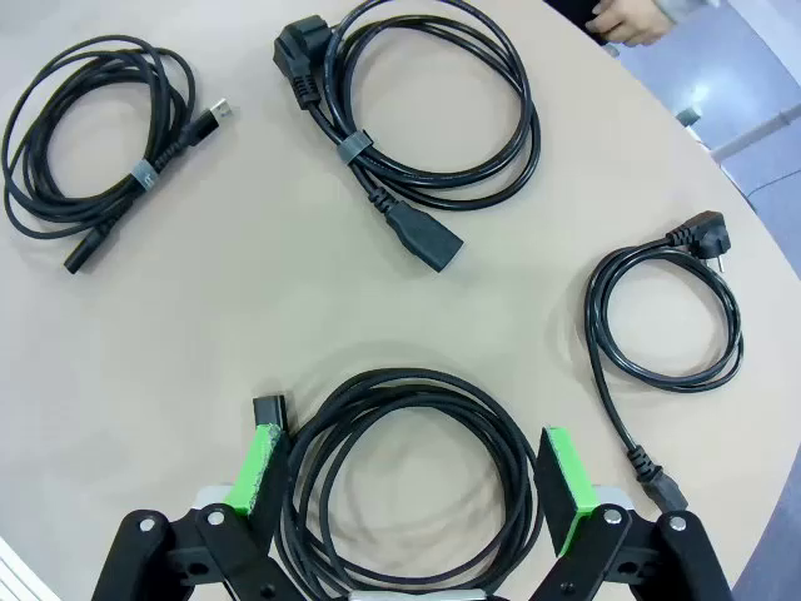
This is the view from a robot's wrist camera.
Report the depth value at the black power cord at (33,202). 20.7 centimetres
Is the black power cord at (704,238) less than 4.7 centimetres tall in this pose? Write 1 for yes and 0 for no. 1
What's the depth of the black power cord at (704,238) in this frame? 28.7 centimetres
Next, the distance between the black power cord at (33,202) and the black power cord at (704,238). 46.3 centimetres
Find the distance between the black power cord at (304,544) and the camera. 22.9 centimetres
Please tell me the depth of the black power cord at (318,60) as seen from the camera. 25.0 centimetres
